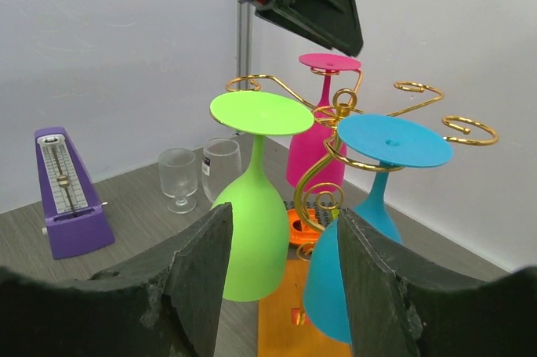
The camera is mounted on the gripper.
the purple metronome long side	21.0 centimetres.
